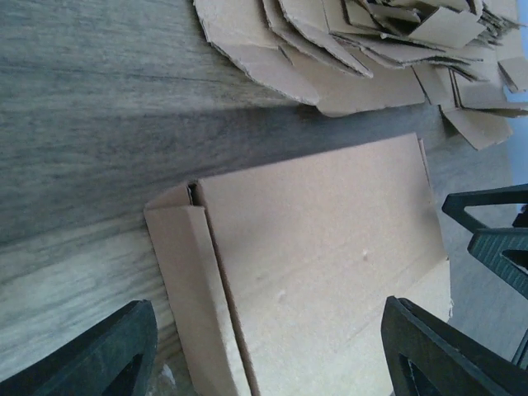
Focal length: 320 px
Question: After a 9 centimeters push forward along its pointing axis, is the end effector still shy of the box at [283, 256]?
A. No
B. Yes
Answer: A. No

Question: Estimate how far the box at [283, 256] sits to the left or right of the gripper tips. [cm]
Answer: 0.6 centimeters right

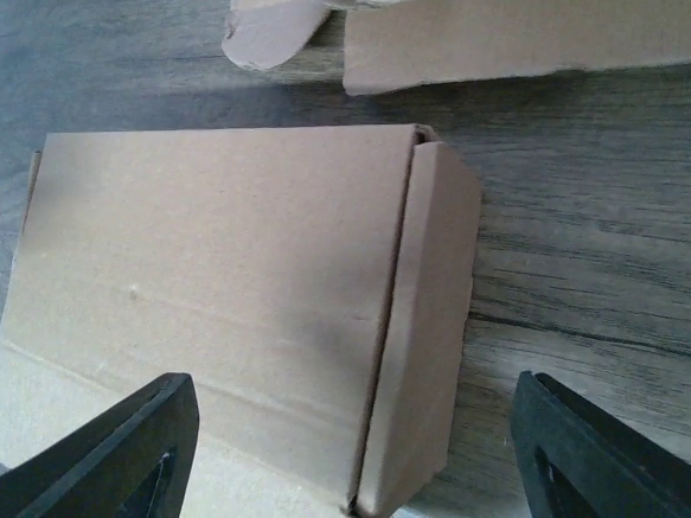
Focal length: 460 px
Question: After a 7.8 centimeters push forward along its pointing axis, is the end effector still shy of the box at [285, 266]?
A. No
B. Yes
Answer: A. No

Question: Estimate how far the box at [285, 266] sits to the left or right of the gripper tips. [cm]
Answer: 1.9 centimeters left

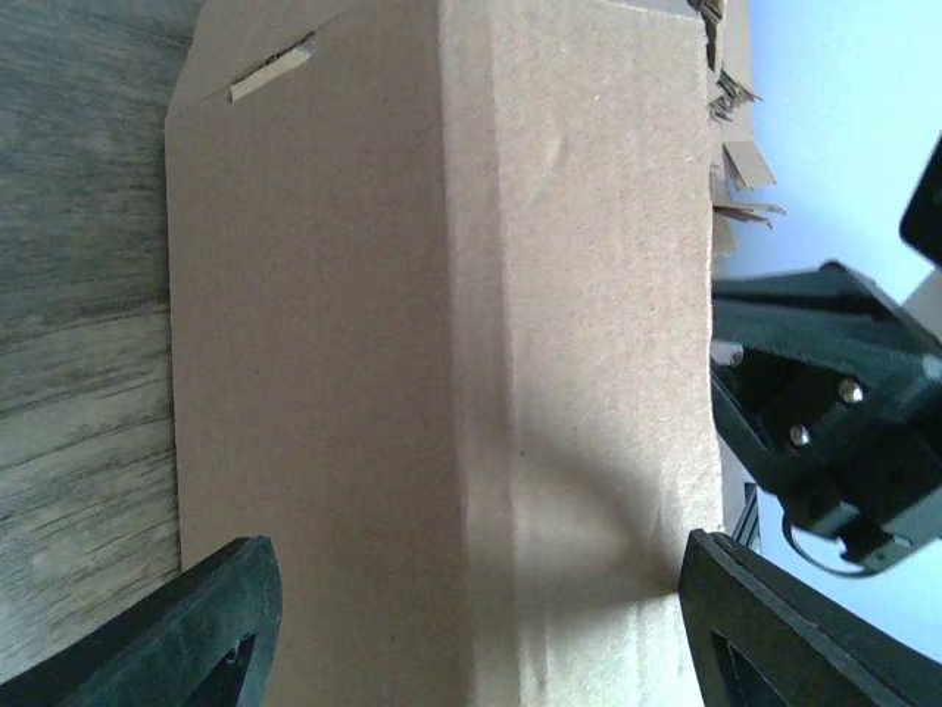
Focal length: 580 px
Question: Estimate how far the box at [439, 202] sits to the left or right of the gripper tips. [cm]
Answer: 0.6 centimeters left

